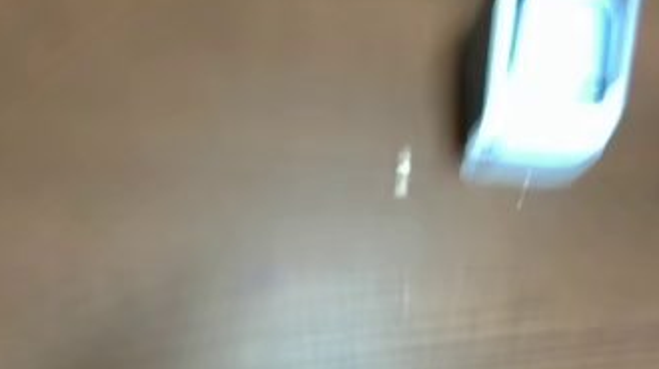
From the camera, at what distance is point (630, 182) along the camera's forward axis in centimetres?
49.8

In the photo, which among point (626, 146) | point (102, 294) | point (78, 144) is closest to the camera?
point (102, 294)

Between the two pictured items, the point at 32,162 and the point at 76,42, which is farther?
the point at 76,42

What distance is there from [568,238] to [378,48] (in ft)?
0.640

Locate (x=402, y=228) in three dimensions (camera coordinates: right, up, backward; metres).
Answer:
(0.050, -0.031, -0.452)

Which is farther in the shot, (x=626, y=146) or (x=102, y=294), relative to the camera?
(x=626, y=146)

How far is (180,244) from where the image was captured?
0.420 m

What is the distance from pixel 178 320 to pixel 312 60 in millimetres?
211

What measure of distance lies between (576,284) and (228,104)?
0.275 meters

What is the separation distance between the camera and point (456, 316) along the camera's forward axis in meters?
0.439

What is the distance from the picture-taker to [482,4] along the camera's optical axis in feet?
1.727

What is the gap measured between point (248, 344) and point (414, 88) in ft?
0.731

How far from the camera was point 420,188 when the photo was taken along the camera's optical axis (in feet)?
1.526

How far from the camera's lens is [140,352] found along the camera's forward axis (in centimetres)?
39.3

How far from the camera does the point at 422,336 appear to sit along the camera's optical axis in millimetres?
430

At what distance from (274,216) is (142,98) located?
0.405 feet

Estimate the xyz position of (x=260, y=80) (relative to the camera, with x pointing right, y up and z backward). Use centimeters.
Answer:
(-5.0, 7.4, -47.1)

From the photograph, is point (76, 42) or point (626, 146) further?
point (626, 146)

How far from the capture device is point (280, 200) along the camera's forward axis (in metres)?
0.443

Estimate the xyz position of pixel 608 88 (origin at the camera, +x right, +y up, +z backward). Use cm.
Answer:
(17.9, 6.1, -43.8)

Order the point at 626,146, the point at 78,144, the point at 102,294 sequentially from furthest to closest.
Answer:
the point at 626,146, the point at 78,144, the point at 102,294

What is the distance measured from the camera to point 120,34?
463 mm

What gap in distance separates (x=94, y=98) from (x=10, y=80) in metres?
0.058
